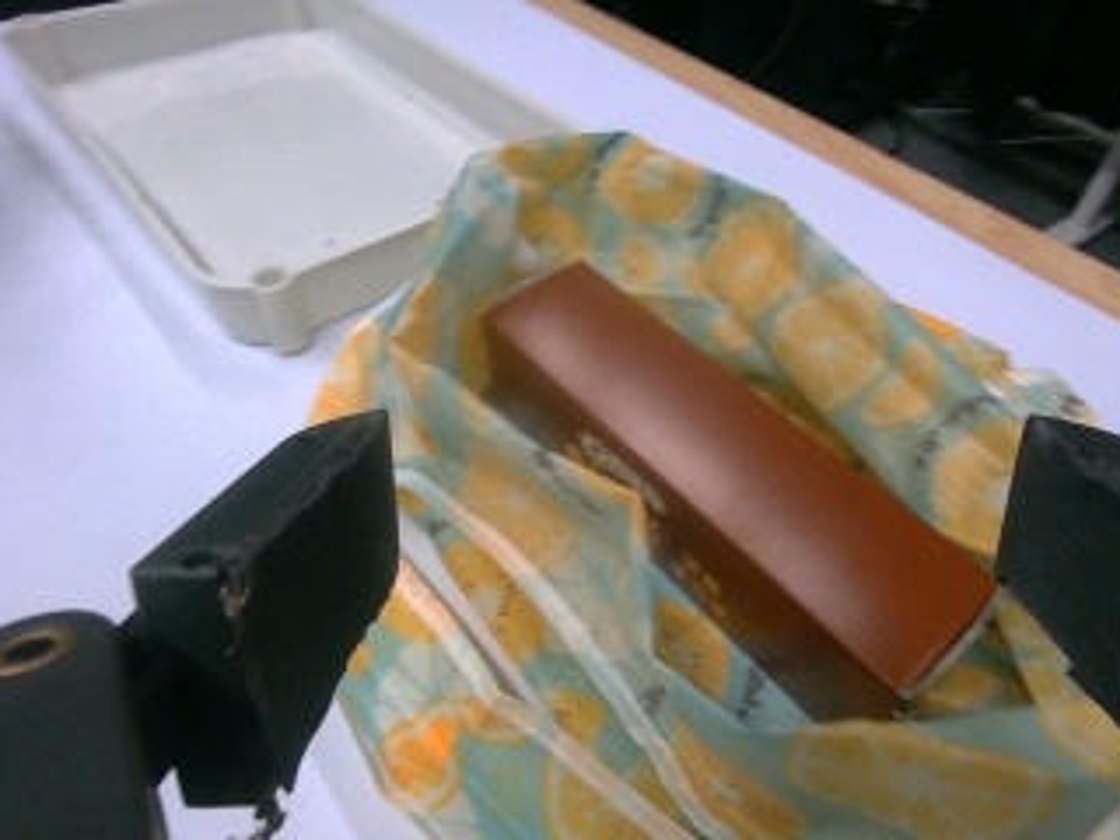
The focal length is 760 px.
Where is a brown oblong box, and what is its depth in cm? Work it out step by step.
Position in the image: (740, 477)
Opposite edges: (484, 324), (935, 667)
Size in the image = sqrt((935 - 484)^2 + (667 - 324)^2) = 567 px
Actual size ≈ 18.1 cm
Distance from the camera = focal length * actual size / size in the image = 760 * 18.1 / 567 = 24.3 cm
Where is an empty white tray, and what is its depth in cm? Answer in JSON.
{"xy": [246, 120], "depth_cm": 46.5}
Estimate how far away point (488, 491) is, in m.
0.253
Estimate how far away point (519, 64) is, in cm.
54.5
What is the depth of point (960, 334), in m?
0.317
